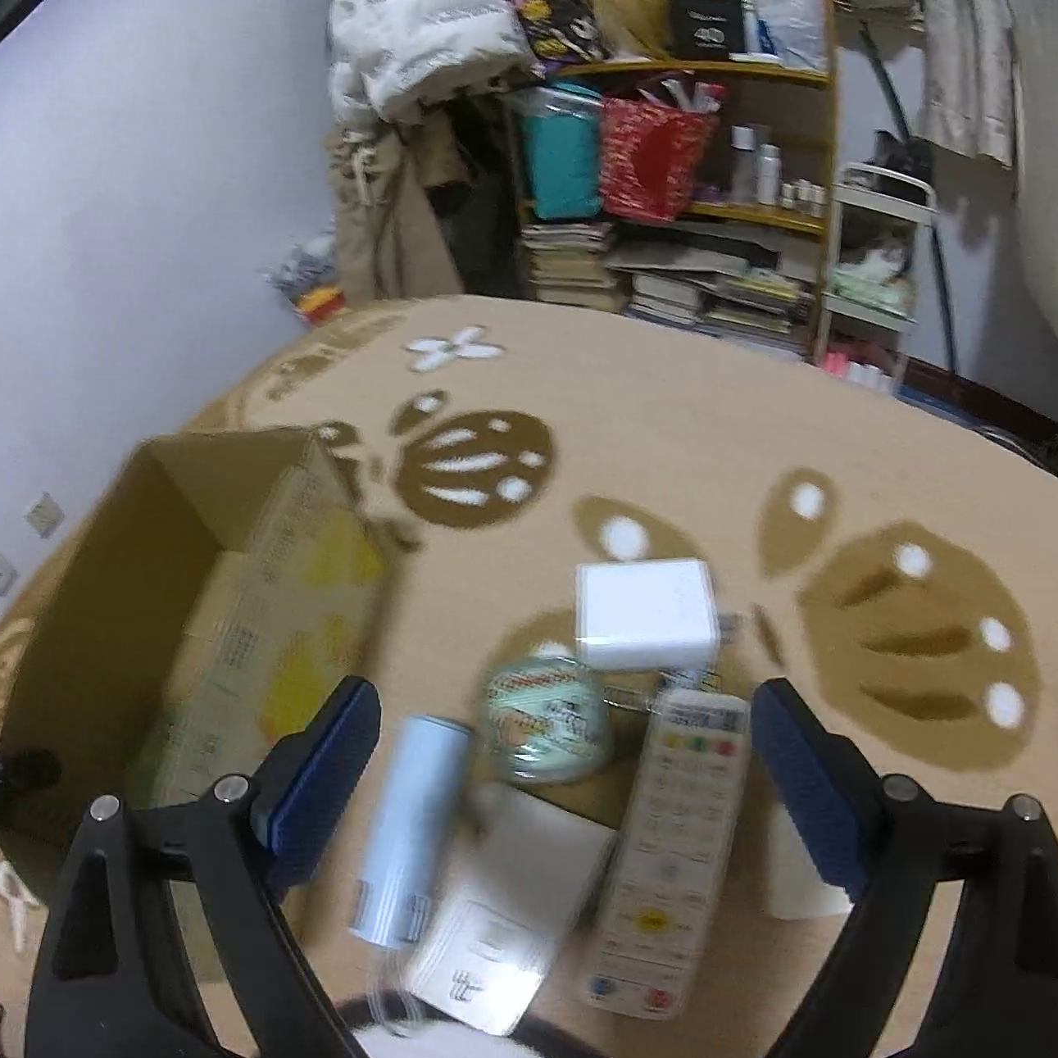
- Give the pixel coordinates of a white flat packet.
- column 498, row 926
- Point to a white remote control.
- column 669, row 853
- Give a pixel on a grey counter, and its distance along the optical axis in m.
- There isn't a grey counter in this view.
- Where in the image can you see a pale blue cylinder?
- column 407, row 828
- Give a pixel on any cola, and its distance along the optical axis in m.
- No cola in view, so I can't say.
